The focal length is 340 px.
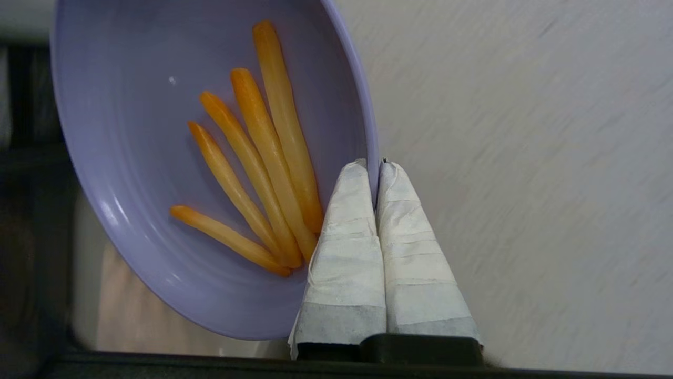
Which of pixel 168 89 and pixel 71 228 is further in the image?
pixel 71 228

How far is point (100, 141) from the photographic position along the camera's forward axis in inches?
7.63

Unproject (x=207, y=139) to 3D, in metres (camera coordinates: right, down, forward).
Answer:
(-0.072, -0.027, 0.184)

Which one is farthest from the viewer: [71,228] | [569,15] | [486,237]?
[71,228]

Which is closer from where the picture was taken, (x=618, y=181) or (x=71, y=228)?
(x=618, y=181)

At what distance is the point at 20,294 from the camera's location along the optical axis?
12.32 inches

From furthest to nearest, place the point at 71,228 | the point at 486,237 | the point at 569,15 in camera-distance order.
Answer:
the point at 71,228 > the point at 486,237 > the point at 569,15

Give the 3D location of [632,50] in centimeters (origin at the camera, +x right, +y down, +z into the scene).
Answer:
(14.7, -7.0, 16.8)

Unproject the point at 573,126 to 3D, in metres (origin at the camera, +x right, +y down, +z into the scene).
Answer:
(0.131, -0.036, 0.187)

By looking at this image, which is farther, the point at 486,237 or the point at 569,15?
the point at 486,237

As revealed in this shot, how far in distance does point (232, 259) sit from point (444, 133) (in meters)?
0.150

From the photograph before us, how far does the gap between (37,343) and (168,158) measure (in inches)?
12.77

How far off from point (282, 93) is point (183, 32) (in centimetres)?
6.5

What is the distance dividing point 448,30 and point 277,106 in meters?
0.107

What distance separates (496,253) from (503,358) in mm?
83

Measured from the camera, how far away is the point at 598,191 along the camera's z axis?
0.627 ft

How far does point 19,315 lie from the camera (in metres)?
0.322

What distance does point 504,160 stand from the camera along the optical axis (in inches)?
8.08

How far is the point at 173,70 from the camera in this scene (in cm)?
18.6

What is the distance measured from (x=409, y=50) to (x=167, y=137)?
0.152m

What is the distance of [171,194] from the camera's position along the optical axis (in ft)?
0.672

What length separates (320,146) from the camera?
6.56 inches

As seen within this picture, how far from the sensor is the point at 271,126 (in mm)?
170
